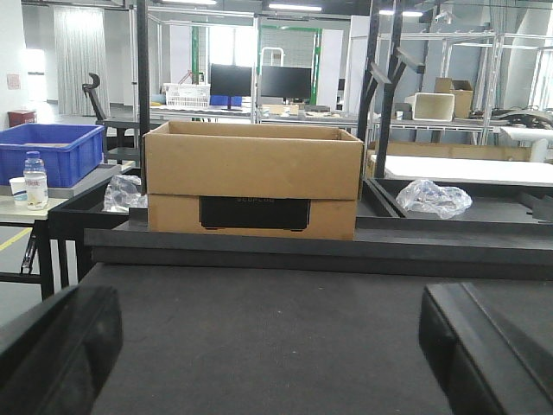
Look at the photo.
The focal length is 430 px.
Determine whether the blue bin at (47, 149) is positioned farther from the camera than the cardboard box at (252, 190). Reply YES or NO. YES
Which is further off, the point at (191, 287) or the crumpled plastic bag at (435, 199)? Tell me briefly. The crumpled plastic bag at (435, 199), I'd say.
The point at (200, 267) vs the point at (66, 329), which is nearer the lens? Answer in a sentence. It looks like the point at (66, 329) is nearer.
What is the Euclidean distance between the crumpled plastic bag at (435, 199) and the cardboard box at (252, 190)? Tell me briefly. Roughly 101.7 cm in a straight line.
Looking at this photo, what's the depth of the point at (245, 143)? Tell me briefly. Looks like 86.9 cm.
